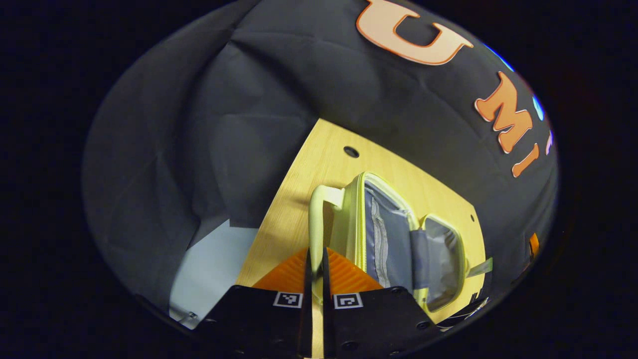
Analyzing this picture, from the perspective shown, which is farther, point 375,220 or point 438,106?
point 438,106

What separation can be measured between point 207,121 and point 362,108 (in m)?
0.499

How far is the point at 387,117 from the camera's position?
42.4 centimetres

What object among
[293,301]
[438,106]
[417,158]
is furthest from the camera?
[417,158]

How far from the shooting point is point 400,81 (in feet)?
1.027

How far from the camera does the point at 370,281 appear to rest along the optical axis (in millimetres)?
70

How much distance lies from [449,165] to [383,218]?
51.4cm

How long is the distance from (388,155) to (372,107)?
0.599ft

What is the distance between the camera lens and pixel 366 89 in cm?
36.9

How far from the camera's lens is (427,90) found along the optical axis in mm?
304

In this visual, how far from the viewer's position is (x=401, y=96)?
1.152ft

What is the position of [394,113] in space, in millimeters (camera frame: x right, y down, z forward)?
(233, -238, 406)

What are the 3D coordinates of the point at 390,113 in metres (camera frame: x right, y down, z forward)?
(0.219, -0.238, 0.410)

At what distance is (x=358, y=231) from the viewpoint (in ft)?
0.477

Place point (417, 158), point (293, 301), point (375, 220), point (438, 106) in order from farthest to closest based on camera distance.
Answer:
1. point (417, 158)
2. point (438, 106)
3. point (375, 220)
4. point (293, 301)

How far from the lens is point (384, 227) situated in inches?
8.72

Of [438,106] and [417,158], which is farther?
[417,158]

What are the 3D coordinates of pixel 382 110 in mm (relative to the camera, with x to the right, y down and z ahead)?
(193, -248, 410)

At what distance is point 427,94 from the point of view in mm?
314

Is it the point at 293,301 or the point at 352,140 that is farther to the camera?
the point at 352,140

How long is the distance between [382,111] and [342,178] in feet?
0.955

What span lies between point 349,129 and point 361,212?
414mm

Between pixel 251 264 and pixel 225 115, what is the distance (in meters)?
0.510
